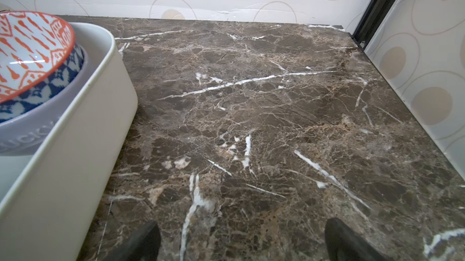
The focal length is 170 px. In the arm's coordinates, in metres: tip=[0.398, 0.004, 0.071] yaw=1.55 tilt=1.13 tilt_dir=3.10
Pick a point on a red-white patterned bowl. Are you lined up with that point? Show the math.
Red-white patterned bowl: at (45, 31)
Going straight down, the gripper lands at: (239, 243)
Offset right in the image ≈ -0.185 m
Offset up in the image ≈ 0.150 m
Image right, in the arm's axes = (cos(yaw), sin(yaw)) = (cos(1.55), sin(1.55)) = (0.021, 1.000)
Image up, in the arm's axes = (-sin(yaw), cos(yaw)) = (-1.000, 0.021)
Move = offset right × image right + offset up × image up = -0.185 × (0.021, 1.000) + 0.150 × (-1.000, 0.021) = (-0.154, -0.182) m
New position = tip + move = (0.398, 0.004) + (-0.154, -0.182) = (0.244, -0.178) m
Length of the move = √((-0.154)² + (-0.182)²) = 0.238 m
Lined up (within 0.02 m)? 0.238 ≥ 0.02, so no
